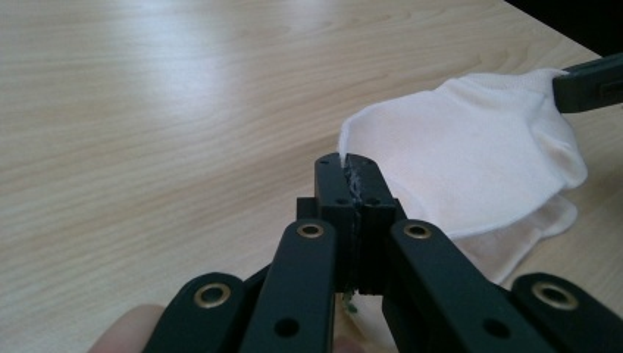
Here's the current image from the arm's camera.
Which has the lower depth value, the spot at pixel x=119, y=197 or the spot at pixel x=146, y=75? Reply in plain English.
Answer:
Of the spot at pixel x=119, y=197 and the spot at pixel x=146, y=75, the lower depth value goes to the spot at pixel x=119, y=197.
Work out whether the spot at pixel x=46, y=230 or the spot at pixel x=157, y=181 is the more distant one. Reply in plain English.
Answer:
From the camera's viewpoint, the farther of the spot at pixel x=46, y=230 and the spot at pixel x=157, y=181 is the spot at pixel x=157, y=181.
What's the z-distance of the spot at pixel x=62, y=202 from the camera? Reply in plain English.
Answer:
Relative to the camera, the spot at pixel x=62, y=202 sits at a depth of 150 mm.
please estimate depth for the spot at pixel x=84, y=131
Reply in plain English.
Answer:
The z-distance from the camera to the spot at pixel x=84, y=131 is 178 mm.
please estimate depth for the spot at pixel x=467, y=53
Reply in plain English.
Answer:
The spot at pixel x=467, y=53 appears at a camera distance of 348 mm.
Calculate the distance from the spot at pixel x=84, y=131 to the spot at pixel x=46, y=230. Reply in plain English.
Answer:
The 3D distance between the spot at pixel x=84, y=131 and the spot at pixel x=46, y=230 comes to 63 mm.
